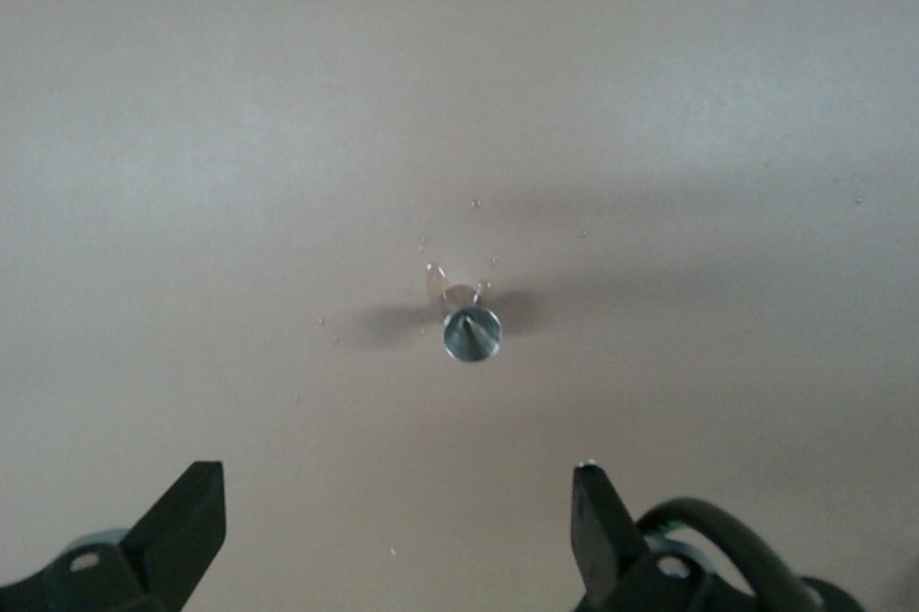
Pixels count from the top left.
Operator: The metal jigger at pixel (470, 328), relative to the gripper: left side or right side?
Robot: right
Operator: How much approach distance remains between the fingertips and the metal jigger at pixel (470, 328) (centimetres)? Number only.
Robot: 32
